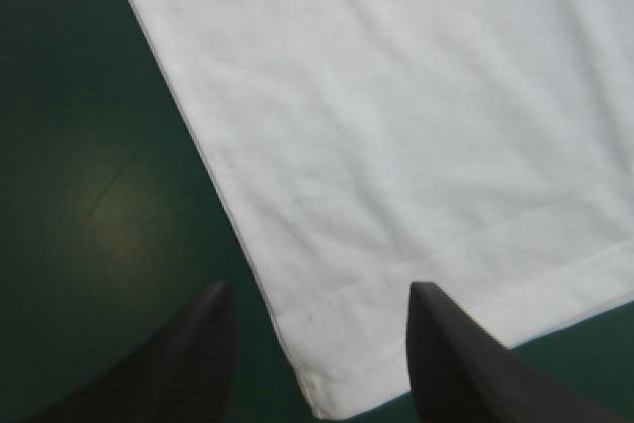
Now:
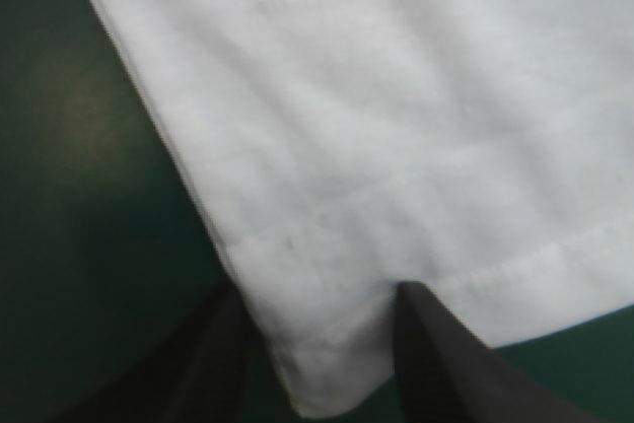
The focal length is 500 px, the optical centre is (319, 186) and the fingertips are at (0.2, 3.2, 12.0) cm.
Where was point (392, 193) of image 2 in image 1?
[364, 288]
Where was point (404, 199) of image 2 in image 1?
[370, 291]
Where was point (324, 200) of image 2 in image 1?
[329, 292]
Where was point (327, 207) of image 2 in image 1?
[330, 296]
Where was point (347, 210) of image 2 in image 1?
[341, 298]
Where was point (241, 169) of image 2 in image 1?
[286, 276]
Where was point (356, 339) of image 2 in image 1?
[347, 376]
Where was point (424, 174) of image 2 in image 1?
[380, 277]
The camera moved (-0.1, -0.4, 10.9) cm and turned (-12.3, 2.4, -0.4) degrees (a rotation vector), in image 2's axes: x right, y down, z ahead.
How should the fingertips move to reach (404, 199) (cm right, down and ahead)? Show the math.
Same point in image 1: (370, 291)
Lens distortion: too large to triangulate
Depth by eye ~ 10.9 cm
Right of the camera = (x - centre x) * depth / focal length = (404 - 319) * 10.9 / 500 = 1.9 cm
Down from the camera = (y - centre y) * depth / focal length = (199 - 186) * 10.9 / 500 = 0.3 cm
Offset = (right, down, depth) - fingertips = (1.9, 0.3, 10.9) - (0.2, 3.2, 12.0) = (1.7, -2.9, -1.1) cm
Between the fingers? no
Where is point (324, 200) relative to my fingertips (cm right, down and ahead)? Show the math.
Same point in image 1: (329, 292)
Lens distortion: small, but the point shifts too little to triangulate reliably
Depth by eye ~ 10.9 cm
Right of the camera = (x - centre x) * depth / focal length = (324 - 319) * 10.9 / 500 = 0.1 cm
Down from the camera = (y - centre y) * depth / focal length = (200 - 186) * 10.9 / 500 = 0.3 cm
Offset = (right, down, depth) - fingertips = (0.1, 0.3, 10.9) - (0.2, 3.2, 12.0) = (-0.1, -2.9, -1.1) cm
Between the fingers? no
